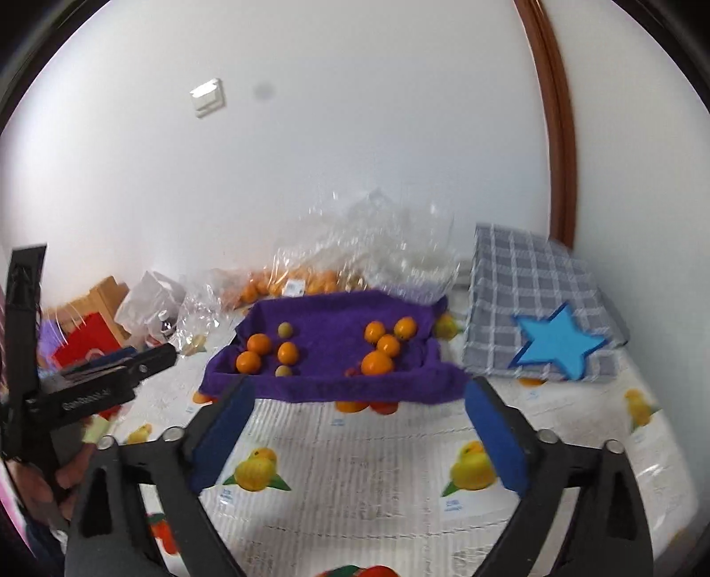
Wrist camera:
(1) Which is closer to where the photo was taken from, the spot at <353, 199> or the spot at <304, 330>? Tell me briefly.
Solution: The spot at <304, 330>, I think.
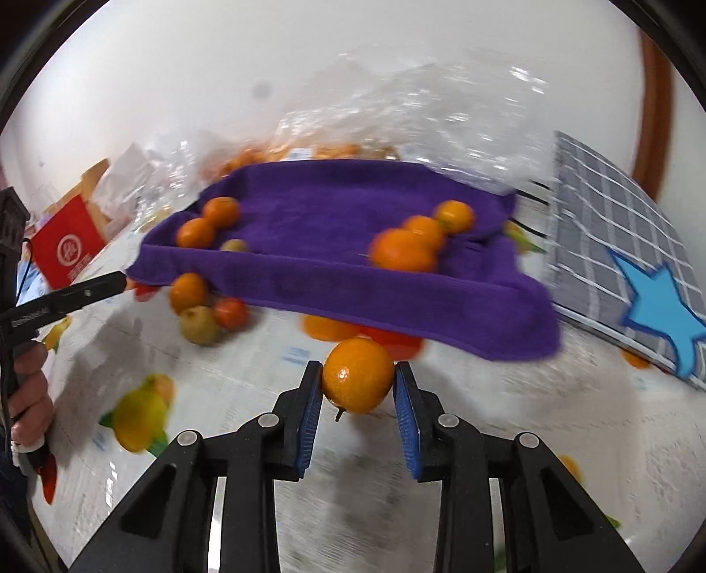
(2) Which is closer to where the photo was taken from, the spot at <264, 265> or the spot at <226, 184>? Tell me briefly.
Solution: The spot at <264, 265>, I think.
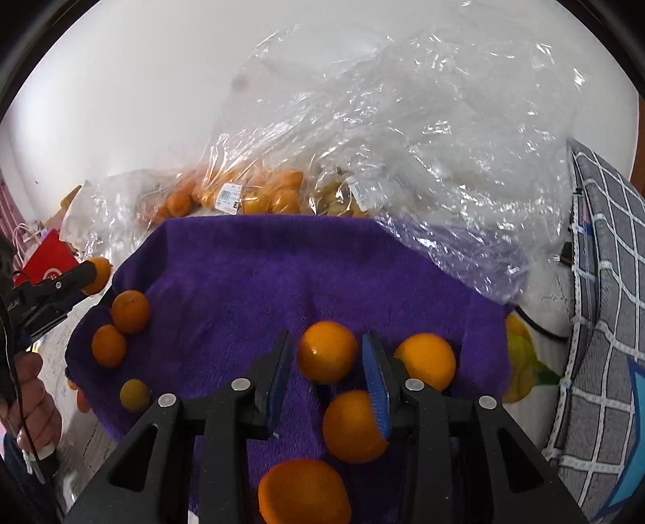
(3) Which is closer to where the photo was taken from, the spot at <236, 404> or the spot at <469, 107>? Tell me briefly.
Solution: The spot at <236, 404>, I think.
